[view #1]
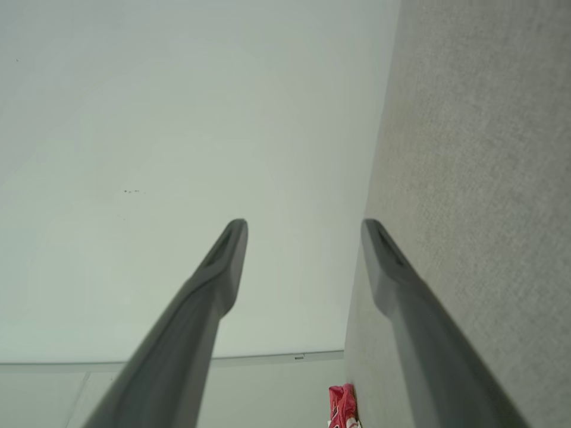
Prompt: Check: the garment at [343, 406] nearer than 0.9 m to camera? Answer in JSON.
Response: {"estimate": true}

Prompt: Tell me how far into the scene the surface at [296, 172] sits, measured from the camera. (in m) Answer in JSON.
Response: {"estimate_m": 0.669}

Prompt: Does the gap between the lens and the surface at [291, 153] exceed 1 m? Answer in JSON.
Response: {"estimate": false}

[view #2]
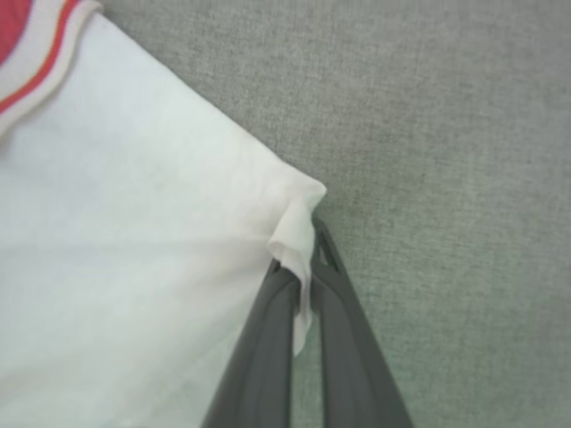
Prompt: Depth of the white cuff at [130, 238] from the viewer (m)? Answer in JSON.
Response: {"estimate_m": 0.099}

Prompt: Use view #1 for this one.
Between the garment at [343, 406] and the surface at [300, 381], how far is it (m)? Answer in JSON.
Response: {"estimate_m": 0.539}

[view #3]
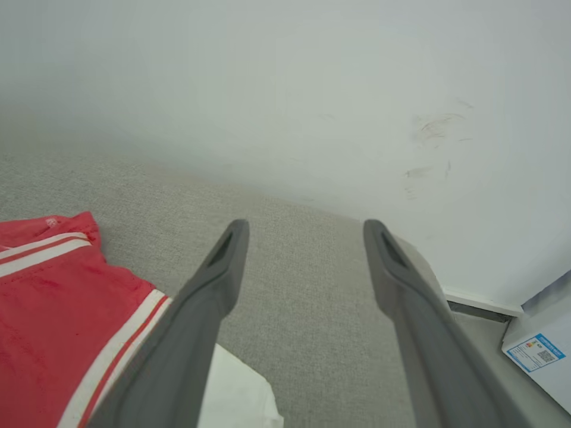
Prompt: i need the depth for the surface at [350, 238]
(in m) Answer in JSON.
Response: {"estimate_m": 0.383}

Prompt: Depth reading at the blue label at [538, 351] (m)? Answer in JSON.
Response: {"estimate_m": 0.678}

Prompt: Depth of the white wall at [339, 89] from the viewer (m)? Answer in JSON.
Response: {"estimate_m": 0.457}

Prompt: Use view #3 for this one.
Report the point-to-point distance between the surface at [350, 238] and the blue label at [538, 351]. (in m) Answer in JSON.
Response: {"estimate_m": 0.704}

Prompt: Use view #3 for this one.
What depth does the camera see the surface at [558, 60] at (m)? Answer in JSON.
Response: {"estimate_m": 0.389}

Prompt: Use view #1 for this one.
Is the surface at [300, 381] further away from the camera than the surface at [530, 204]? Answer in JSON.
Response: {"estimate": true}

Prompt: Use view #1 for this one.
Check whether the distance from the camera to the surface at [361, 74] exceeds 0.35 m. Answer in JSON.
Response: {"estimate": true}

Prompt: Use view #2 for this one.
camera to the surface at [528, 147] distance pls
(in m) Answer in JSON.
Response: {"estimate_m": 0.105}

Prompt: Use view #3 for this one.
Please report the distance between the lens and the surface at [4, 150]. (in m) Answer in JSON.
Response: {"estimate_m": 0.318}

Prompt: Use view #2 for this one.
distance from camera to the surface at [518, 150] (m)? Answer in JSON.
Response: {"estimate_m": 0.105}

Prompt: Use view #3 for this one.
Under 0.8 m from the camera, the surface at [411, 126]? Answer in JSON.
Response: {"estimate": true}

